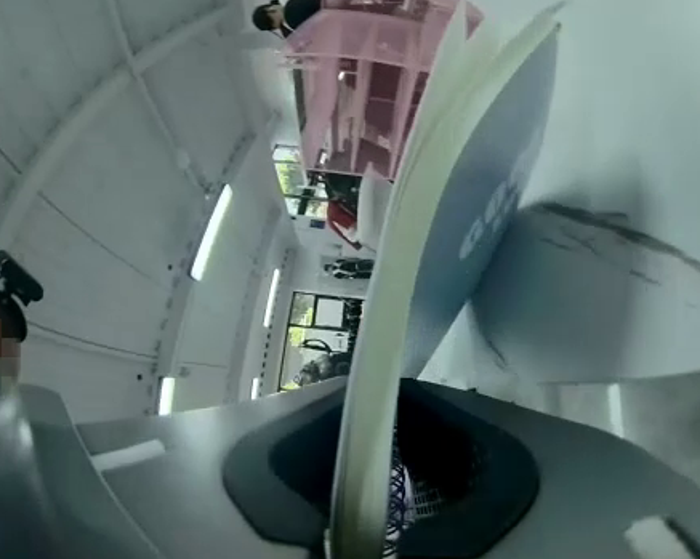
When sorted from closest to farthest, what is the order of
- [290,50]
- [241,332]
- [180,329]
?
[290,50]
[180,329]
[241,332]

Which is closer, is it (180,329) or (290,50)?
(290,50)

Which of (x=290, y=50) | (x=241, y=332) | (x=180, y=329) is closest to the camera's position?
(x=290, y=50)

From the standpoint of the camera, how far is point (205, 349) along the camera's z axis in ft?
10.770

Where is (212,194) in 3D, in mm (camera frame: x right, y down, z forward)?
(-1823, -1069, 2938)

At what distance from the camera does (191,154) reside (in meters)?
2.375

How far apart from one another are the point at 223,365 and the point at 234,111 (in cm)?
387.1

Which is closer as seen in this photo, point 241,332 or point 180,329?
point 180,329

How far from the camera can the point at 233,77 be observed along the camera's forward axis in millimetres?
2555

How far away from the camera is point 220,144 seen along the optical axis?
2861 mm

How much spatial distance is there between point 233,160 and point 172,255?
1.682 meters

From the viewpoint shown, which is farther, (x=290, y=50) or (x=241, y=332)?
(x=241, y=332)

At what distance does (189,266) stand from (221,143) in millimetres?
1768

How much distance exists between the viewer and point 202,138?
2.469 m

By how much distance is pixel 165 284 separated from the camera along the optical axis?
7.803 feet

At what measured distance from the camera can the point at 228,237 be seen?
11.763 feet

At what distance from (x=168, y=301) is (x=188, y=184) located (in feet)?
4.271

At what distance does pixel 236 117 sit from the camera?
3012 mm

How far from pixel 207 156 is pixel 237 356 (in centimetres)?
318.5

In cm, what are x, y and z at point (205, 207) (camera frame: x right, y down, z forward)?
(-186.8, -88.7, 289.7)

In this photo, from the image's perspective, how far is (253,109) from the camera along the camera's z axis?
3.107 m

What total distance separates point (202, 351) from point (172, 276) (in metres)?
1.263

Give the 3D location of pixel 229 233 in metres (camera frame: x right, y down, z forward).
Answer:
(-1.860, -0.688, 3.610)
